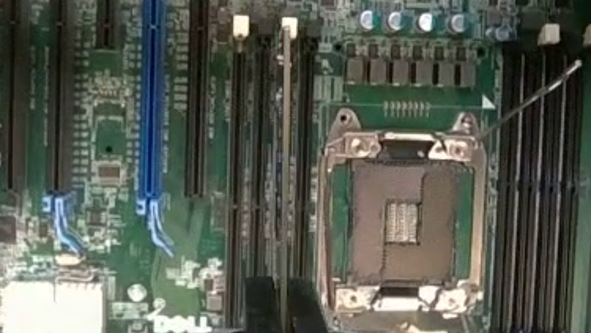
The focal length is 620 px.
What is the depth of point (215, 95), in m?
0.282
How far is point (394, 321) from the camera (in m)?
0.283
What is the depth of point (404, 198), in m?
0.284
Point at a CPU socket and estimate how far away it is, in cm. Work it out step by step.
Location: (399, 226)
Edge pixels: (397, 307), (404, 131)
Size in pixels = sqrt((404 - 397)**2 + (307 - 131)**2) = 176 px
Real size ~ 8.1 cm
Depth = focal length * real size / size in pixels = 620 * 8.1 / 176 = 28.5 cm
